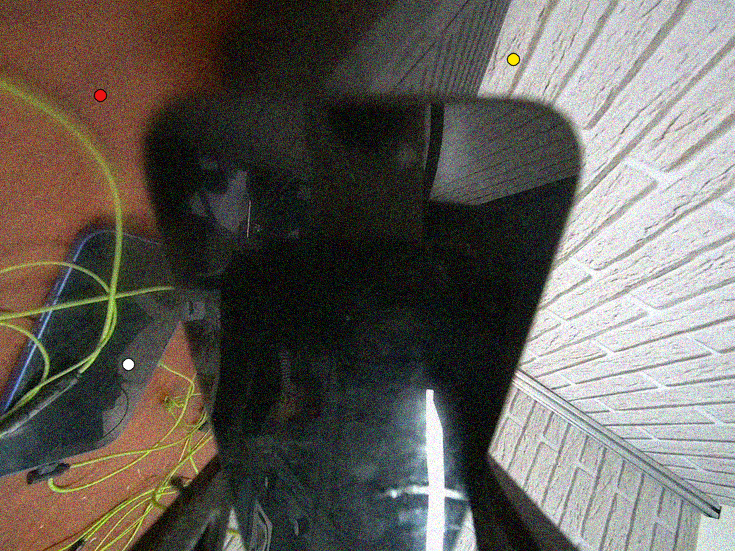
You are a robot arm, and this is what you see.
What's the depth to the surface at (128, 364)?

I'd estimate 7.7 inches.

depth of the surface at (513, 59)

It's roughly 14.5 inches from the lens.

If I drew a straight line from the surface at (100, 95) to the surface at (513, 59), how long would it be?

Estimated: 15.9 inches.

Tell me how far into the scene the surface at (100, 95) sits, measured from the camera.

4.9 inches.

